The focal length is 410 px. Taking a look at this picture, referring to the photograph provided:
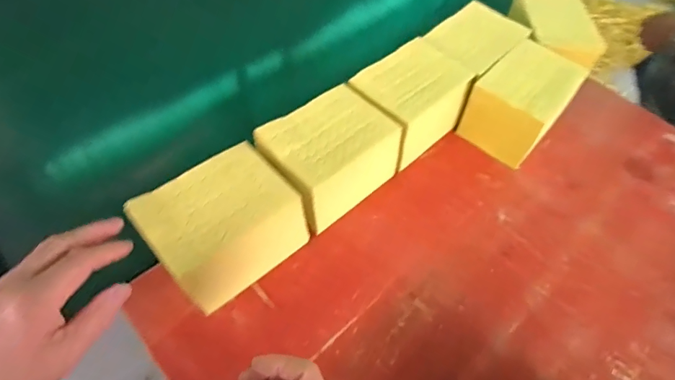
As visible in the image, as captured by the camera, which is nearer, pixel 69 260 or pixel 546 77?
pixel 69 260

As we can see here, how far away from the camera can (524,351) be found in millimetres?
513

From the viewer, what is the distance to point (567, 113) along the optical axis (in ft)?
2.39

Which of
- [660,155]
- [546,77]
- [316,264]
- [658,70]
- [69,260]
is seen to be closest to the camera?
[69,260]

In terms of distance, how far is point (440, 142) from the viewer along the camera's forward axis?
2.296ft

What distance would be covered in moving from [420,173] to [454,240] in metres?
0.12

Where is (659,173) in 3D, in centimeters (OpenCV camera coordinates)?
(53.8, -2.8, 69.0)

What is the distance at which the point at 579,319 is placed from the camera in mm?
542

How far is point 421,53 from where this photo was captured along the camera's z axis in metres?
0.66

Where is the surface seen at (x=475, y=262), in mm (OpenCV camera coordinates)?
(195, 102, 583)

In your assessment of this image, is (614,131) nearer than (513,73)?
No

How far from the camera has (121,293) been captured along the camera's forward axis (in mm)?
322

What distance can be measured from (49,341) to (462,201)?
1.734 feet

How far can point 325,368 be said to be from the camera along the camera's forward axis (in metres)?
0.48

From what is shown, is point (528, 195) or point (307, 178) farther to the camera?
point (528, 195)

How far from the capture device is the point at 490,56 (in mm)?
653

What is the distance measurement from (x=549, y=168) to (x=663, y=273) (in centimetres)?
21.1

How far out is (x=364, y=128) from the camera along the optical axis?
1.840 feet

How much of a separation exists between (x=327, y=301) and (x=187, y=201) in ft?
0.70

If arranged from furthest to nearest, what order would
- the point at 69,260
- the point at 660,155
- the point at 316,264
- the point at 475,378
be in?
the point at 660,155
the point at 316,264
the point at 475,378
the point at 69,260

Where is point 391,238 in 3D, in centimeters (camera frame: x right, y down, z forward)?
(7.6, 6.9, 58.5)

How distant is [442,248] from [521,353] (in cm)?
16.2

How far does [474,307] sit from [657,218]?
34.8 centimetres
